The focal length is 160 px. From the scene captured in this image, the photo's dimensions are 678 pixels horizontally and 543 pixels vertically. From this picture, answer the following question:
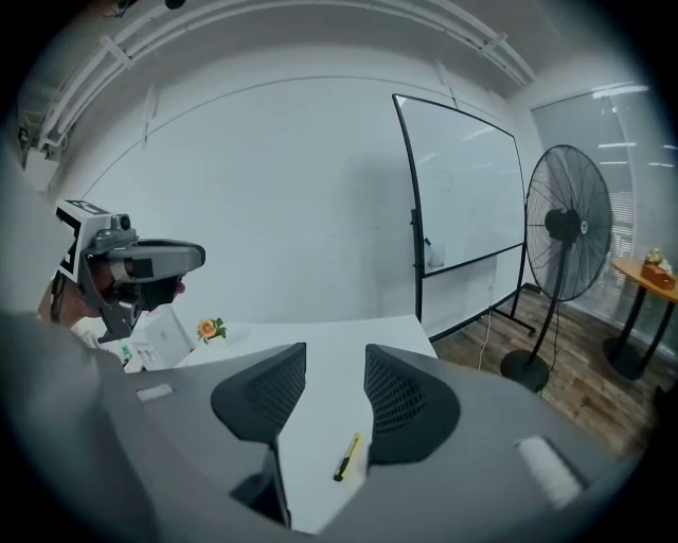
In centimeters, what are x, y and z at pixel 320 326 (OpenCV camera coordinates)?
(-7.1, 22.8, 61.1)

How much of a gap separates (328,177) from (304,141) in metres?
0.254

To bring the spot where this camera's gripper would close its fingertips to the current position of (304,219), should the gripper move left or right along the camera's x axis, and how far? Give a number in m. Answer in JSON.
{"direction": "left", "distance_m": 0.176}

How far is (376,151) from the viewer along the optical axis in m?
0.809

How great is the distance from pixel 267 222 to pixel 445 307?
140.9 cm

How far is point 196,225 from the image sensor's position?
29.12 inches

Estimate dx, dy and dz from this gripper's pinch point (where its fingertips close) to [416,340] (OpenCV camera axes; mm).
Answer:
(242, 164, 321)

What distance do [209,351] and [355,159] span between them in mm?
1177

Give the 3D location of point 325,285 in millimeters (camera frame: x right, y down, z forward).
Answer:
(-74, 102, 942)

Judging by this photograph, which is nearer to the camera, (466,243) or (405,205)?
(466,243)

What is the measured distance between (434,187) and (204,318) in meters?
1.526

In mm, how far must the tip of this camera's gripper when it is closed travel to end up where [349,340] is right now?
433

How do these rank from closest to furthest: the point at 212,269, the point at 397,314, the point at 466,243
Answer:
the point at 466,243 → the point at 212,269 → the point at 397,314

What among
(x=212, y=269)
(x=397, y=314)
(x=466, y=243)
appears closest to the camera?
(x=466, y=243)

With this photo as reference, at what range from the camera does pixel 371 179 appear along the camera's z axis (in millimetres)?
844

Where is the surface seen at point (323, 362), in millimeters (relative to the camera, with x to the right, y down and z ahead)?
(-42, 271, 423)

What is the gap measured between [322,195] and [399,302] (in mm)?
847

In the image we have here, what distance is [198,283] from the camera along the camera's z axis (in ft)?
2.670

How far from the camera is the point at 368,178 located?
840 millimetres

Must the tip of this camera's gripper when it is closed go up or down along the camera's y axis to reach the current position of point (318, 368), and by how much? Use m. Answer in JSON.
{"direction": "down", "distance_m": 0.226}

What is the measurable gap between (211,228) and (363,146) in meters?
0.998

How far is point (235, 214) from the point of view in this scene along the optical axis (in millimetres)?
771

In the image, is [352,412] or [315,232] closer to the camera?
[352,412]

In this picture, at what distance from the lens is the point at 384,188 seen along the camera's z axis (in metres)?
0.867

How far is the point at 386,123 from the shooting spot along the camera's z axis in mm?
772

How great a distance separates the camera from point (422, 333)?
17.81 inches
